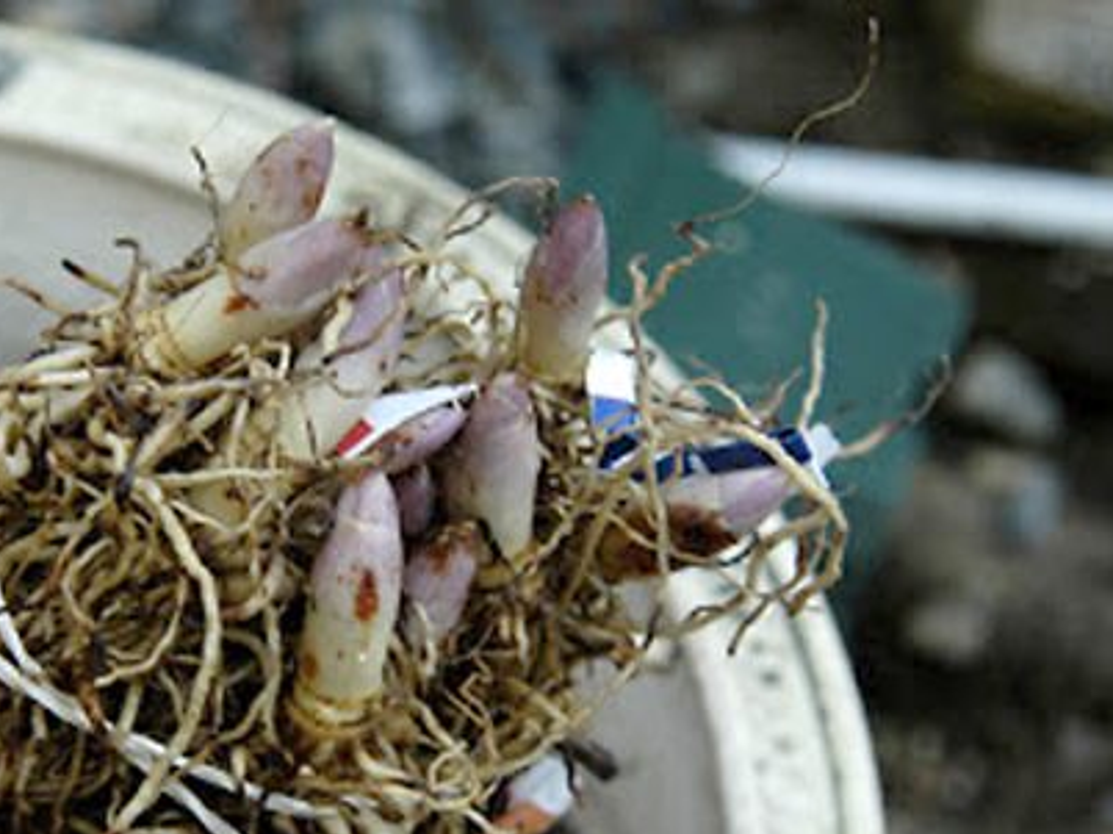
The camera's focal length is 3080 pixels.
I'd like to know the distance between the white sprout tip at 256,295 and the purple-tipped bud at 353,599. (in cm) Return JSON. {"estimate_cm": 3.8}
How far away from the viewer does the purple-tipped bud at 353,599 sit in cm? Return JSON. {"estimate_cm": 34.0}
Is the point at 233,217 more remote from the camera than the point at 89,114? Return JSON. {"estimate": false}
What is the distance between the camera and the white sprout tip at 256,295 in cm? Return JSON. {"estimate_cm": 35.0}
camera to the point at 336,392 distance pls
(in cm) Return JSON. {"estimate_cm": 35.1}
Along the viewing direction, how far away is the point at 325,325 in cm? Return JSON. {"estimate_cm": 35.5}
Straight-line distance, the point at 325,325 to the point at 233,217 in cm? Return JSON. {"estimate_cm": 1.6}
